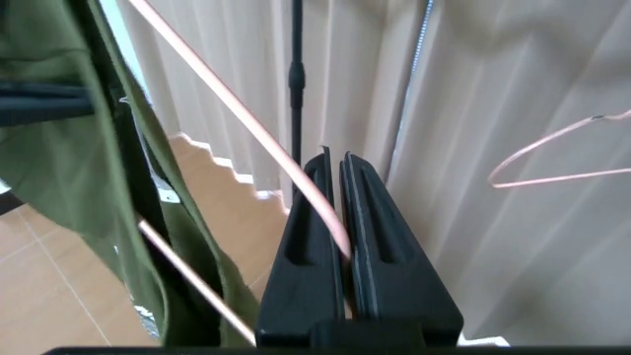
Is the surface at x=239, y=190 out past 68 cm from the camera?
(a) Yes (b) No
(a)
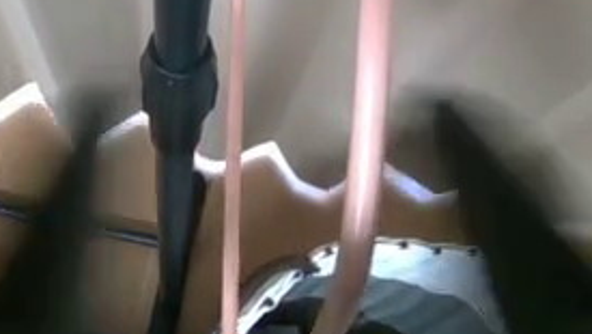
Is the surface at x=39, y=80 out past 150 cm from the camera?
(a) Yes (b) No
(b)
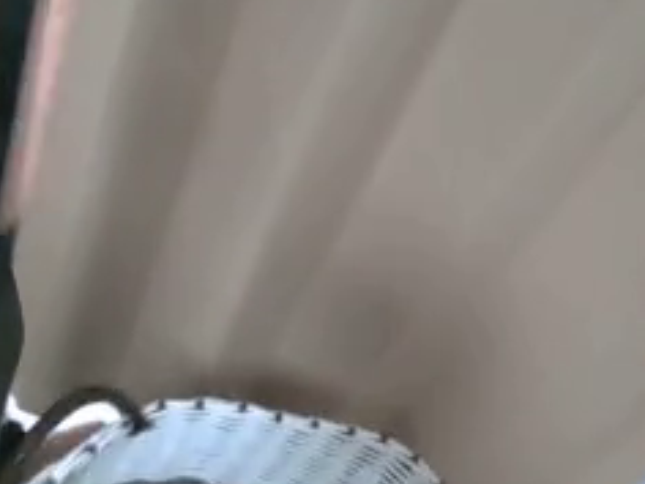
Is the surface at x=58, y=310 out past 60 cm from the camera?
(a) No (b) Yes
(b)
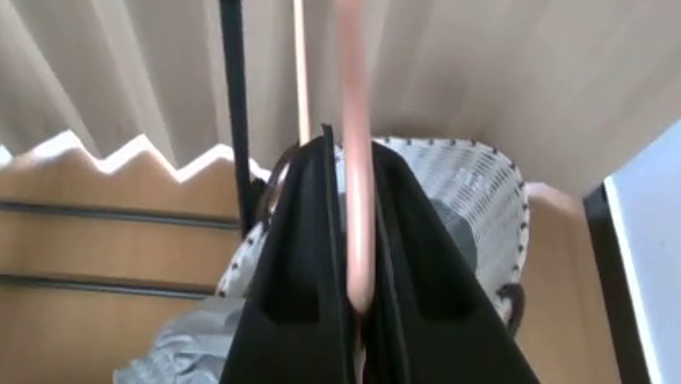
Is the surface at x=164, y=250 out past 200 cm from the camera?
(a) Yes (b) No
(b)
